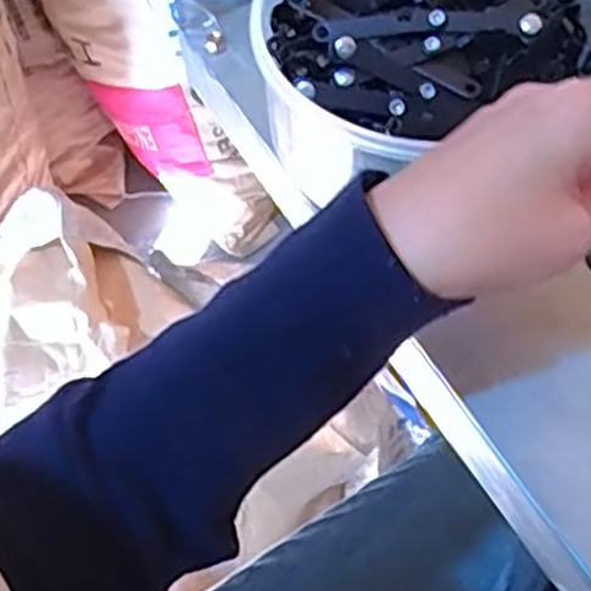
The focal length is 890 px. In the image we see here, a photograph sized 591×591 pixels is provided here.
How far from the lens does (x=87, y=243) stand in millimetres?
1055

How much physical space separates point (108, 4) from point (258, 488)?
67.9 centimetres

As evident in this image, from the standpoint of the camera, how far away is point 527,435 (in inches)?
13.17

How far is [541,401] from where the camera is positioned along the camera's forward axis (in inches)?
13.37

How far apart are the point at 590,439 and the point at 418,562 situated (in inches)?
8.34

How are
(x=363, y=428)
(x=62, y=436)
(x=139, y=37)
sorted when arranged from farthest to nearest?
(x=139, y=37), (x=363, y=428), (x=62, y=436)

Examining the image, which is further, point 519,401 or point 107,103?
point 107,103

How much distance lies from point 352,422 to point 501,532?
0.539 meters

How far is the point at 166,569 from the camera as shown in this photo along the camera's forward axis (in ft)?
1.013

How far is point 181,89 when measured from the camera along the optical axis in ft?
4.077

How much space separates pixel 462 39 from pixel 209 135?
38.83 inches

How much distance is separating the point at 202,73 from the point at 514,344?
0.701 feet

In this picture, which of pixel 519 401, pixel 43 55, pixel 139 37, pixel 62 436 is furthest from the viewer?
pixel 43 55

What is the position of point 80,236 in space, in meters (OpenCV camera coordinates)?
(-0.254, -0.070, 1.051)

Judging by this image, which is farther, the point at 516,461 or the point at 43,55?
the point at 43,55

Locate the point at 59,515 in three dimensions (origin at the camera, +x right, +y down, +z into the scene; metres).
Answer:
(-0.076, 0.071, 0.293)

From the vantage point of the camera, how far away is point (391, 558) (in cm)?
52.0

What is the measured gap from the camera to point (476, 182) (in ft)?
0.873

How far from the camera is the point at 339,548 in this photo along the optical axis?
0.533 metres

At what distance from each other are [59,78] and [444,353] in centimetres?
118.0

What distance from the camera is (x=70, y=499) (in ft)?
0.967

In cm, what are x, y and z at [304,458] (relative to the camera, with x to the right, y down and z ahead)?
(1.0, 18.5, 101.7)

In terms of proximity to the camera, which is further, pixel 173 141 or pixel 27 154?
pixel 173 141
